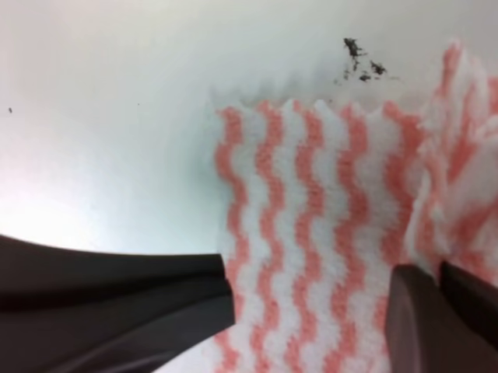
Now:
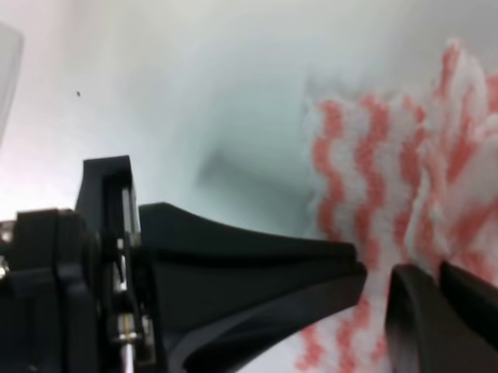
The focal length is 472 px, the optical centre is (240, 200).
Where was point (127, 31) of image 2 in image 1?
[51, 45]
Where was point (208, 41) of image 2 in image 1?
[128, 52]
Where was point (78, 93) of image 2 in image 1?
[10, 110]
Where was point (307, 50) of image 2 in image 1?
[222, 57]
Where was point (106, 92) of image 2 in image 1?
[36, 108]
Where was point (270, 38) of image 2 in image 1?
[187, 46]
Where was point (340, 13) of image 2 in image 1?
[250, 18]
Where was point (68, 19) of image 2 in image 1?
out of view
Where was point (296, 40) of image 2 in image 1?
[211, 47]
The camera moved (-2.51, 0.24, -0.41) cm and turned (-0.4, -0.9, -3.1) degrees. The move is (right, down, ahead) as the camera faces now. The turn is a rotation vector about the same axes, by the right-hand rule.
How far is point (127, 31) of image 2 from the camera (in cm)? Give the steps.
In image 1: (51, 45)
Lens distortion: small
Without the rotation = (51, 45) rotated by (0.4, 0.9, 3.1) degrees = (68, 33)
Shift in x = 68 − 127 = -59 px
Pixels from centre = 68 − 240 = -172 px
Depth = (focal length × move right − pixels from centre × move ahead) ÷ shift = (472 × (-2.51) − (-172) × (-0.41)) ÷ (-59) = (-1184.72 − 70.52) ÷ (-59) = -1255.24 ÷ (-59) = 21.3 cm
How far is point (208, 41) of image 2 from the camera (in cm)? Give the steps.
In image 1: (128, 52)
Lens distortion: small
Without the rotation = (128, 52) rotated by (0.4, 0.9, 3.1) degrees = (144, 43)
Shift in x = 144 − 208 = -64 px
Pixels from centre = 144 − 240 = -96 px
Depth = (focal length × move right − pixels from centre × move ahead) ÷ shift = (472 × (-2.51) − (-96) × (-0.41)) ÷ (-64) = (-1184.72 − 39.36) ÷ (-64) = -1224.08 ÷ (-64) = 19.1 cm
